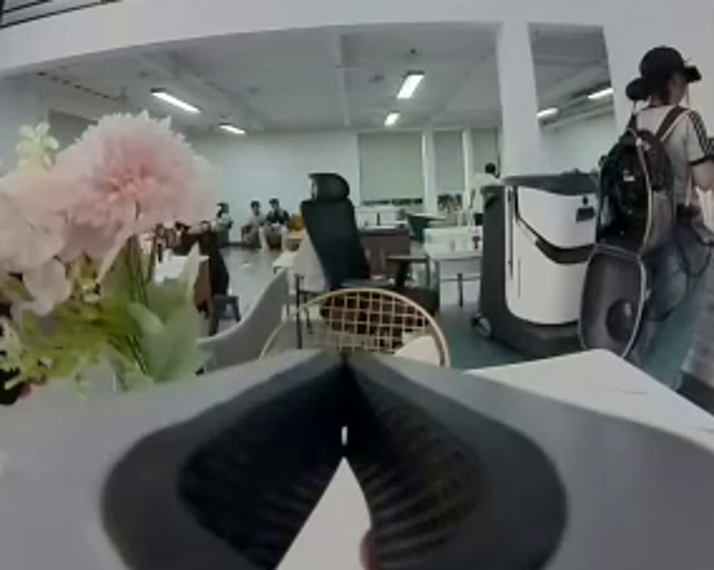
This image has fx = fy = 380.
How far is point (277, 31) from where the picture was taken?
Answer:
About 253 cm
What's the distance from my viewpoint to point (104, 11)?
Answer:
About 239 cm
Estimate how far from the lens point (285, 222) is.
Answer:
About 682 cm
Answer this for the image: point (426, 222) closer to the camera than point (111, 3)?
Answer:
No
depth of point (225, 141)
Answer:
About 628 cm
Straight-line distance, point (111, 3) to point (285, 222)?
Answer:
About 471 cm
